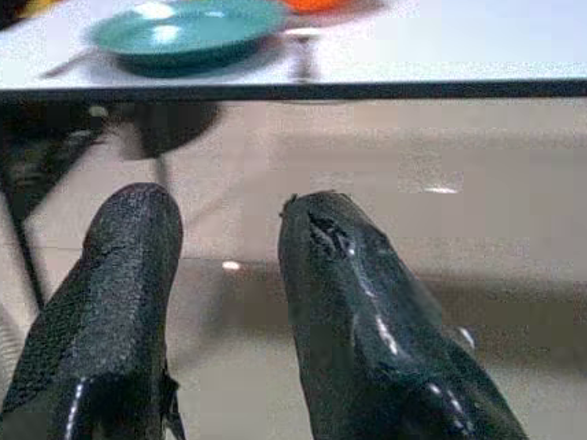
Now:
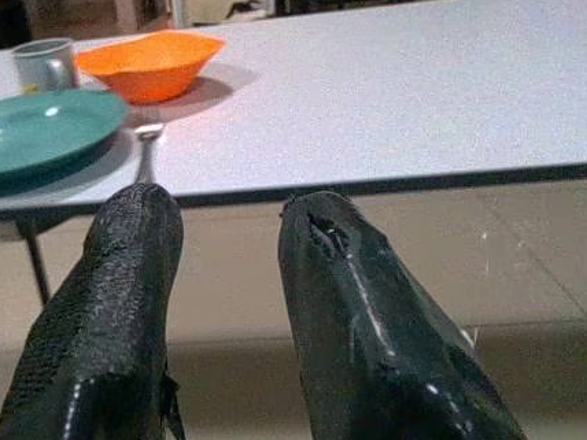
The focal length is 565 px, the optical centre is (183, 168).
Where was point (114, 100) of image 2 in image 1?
[272, 4]
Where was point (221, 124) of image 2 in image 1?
[376, 31]
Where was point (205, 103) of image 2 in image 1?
[354, 14]
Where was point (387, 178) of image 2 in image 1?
[555, 80]
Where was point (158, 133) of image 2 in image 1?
[309, 36]
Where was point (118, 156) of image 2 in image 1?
[274, 51]
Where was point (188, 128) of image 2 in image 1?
[339, 33]
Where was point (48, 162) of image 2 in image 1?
[217, 49]
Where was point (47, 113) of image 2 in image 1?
[206, 14]
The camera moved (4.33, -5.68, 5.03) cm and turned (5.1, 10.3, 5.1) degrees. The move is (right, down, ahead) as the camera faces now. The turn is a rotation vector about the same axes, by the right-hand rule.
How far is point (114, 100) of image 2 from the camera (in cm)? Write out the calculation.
Match in image 1: (272, 4)
Lens distortion: small
Without the rotation = (272, 4) rotated by (-5.1, -10.3, -5.1) degrees = (157, 56)
Parallax in y = 56 - 100 = -44 px
Pixels from centre = 56 - 168 = -112 px
Depth = (focal length × move down - pixels from centre × move ahead) / parallax = (565 × (-5.68) - (-112) × 5.03) / (-44) = (-3209.2 - (-563.36)) / (-44) = -2645.84 / (-44) = 60.1 cm
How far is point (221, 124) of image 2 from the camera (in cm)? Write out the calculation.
Match in image 1: (376, 31)
Lens distortion: small
Without the rotation = (376, 31) rotated by (-5.1, -10.3, -5.1) degrees = (256, 77)
Parallax in y = 77 - 124 = -47 px
Pixels from centre = 77 - 168 = -91 px
Depth = (focal length × move down - pixels from centre × move ahead) / parallax = (565 × (-5.68) - (-91) × 5.03) / (-47) = (-3209.2 - (-457.73)) / (-47) = -2751.47 / (-47) = 58.5 cm
